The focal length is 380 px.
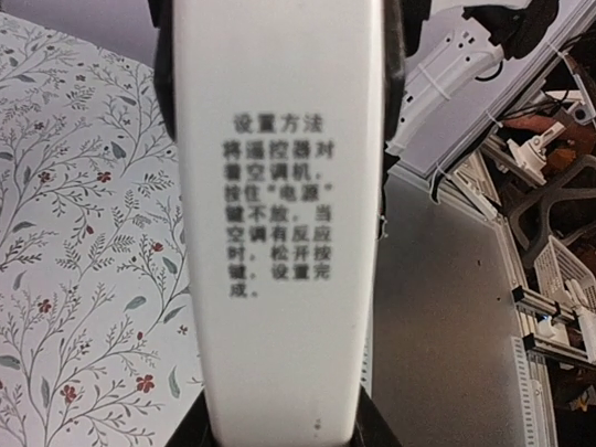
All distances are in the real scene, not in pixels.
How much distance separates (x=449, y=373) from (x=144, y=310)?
420 mm

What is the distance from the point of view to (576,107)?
0.608 meters

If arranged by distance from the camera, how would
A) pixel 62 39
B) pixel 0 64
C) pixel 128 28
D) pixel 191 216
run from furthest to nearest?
pixel 128 28 → pixel 62 39 → pixel 0 64 → pixel 191 216

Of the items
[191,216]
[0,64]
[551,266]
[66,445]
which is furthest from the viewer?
[551,266]

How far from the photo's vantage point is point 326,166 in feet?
0.162

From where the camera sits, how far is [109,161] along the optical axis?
0.432m

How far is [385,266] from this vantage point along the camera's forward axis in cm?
55.6

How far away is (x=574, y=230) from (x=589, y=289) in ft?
2.190

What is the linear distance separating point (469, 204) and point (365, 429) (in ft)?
2.740

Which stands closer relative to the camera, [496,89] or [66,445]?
[66,445]

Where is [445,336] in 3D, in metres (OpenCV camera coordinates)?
(0.225, 0.173, 0.529)

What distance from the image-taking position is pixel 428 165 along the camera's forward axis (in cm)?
75.2

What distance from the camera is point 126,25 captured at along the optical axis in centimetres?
57.3

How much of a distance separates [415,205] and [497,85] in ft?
0.916

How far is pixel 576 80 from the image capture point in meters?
0.496

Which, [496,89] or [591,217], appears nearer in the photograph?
[496,89]

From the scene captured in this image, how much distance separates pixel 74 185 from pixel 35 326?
0.579ft

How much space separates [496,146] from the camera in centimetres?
110.9

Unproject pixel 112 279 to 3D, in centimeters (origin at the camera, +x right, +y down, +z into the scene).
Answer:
(-19.0, 6.0, 35.3)

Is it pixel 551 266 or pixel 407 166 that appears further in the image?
pixel 551 266

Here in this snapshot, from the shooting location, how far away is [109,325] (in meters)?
0.326

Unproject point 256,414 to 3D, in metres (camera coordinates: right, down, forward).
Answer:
(-0.007, 0.035, 0.064)

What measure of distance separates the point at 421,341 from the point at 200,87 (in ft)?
1.726
